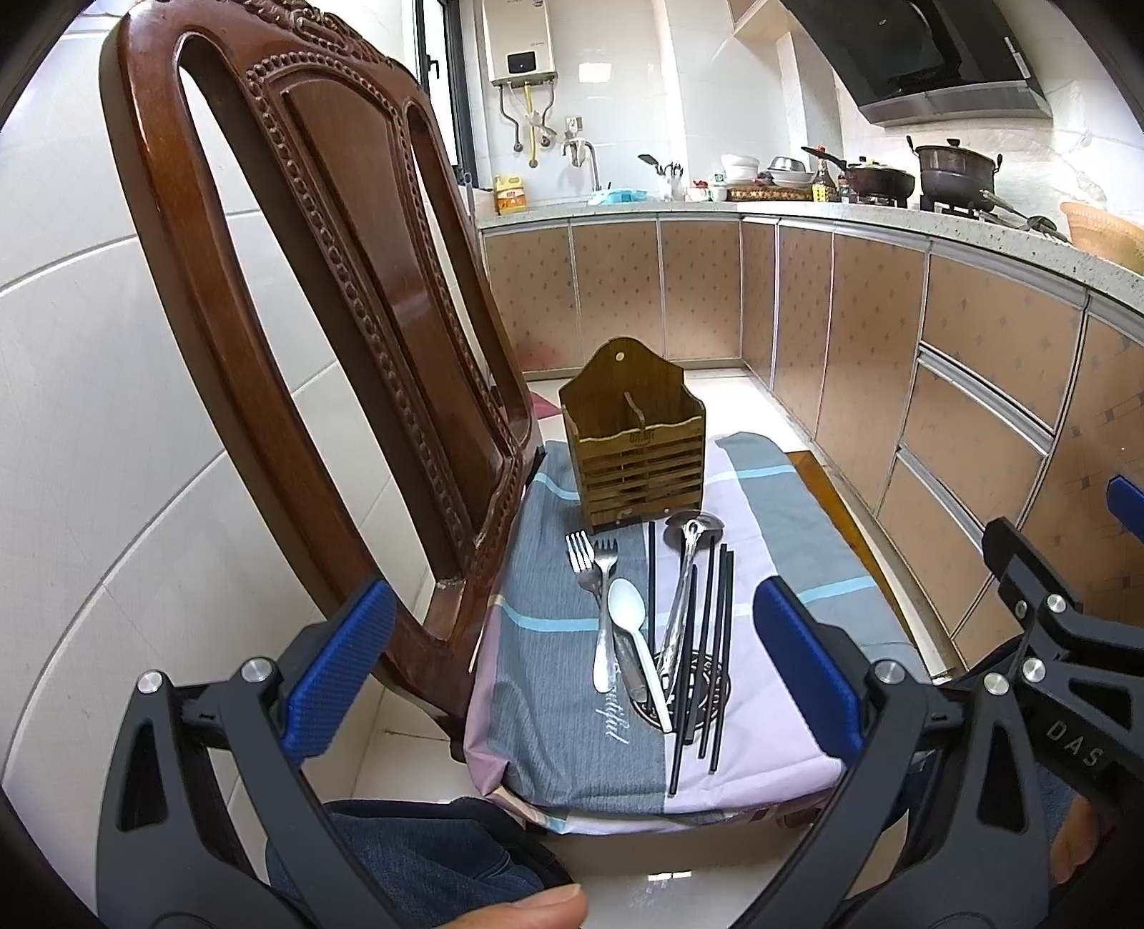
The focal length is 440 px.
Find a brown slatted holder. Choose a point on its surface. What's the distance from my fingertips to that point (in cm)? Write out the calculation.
Where the fingertips would meet: pixel (571, 568), depth ~ 13.1 cm
Brown slatted holder: pixel (637, 427), depth ~ 46.6 cm
Ahead = object depth - fingertip depth = 46.6 - 13.1 = 33.5 cm
Right of the fingertips ~ 7.0 cm
Down from the fingertips ~ -6.3 cm
Total distance = sqrt(ahead**2 + right**2 + down**2) = sqrt(33.5**2 + 7.0**2 + (-6.3)**2) = 34.8 cm
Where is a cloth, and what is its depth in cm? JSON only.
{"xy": [573, 752], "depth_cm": 27.9}
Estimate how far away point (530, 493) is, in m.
0.554
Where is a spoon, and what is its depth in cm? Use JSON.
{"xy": [625, 604], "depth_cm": 40.3}
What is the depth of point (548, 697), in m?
0.327
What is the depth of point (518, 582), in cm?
45.1
